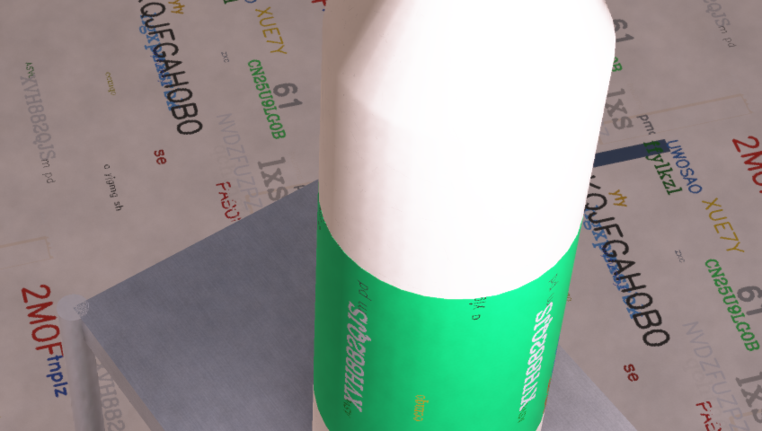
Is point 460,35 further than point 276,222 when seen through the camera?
No

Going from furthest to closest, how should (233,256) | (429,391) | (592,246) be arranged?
(592,246), (233,256), (429,391)

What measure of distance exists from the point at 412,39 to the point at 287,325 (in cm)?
26.9

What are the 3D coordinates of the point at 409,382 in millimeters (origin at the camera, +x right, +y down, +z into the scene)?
(10, 56, 672)

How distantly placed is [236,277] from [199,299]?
0.75 inches

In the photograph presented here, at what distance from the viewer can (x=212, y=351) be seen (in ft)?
2.629

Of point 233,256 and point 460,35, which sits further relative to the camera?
point 233,256

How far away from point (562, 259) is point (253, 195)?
0.916m

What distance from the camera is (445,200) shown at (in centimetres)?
59.3

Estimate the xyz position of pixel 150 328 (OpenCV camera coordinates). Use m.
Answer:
(-0.093, 0.046, 0.807)

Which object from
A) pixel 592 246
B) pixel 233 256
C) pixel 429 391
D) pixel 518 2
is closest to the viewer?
pixel 518 2

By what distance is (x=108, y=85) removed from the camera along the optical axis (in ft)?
5.283

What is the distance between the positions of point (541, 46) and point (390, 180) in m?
0.064

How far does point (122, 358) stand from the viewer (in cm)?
79.7

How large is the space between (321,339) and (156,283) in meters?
0.140

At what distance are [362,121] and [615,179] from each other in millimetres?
1006

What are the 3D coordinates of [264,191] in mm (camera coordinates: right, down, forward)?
(-90, -19, 1550)

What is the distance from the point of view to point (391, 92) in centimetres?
57.1

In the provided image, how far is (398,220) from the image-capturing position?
607 millimetres

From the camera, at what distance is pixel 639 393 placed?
1449 mm

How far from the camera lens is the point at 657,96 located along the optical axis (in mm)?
1627

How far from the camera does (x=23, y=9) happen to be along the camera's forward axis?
5.441 ft

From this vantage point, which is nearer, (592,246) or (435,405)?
(435,405)
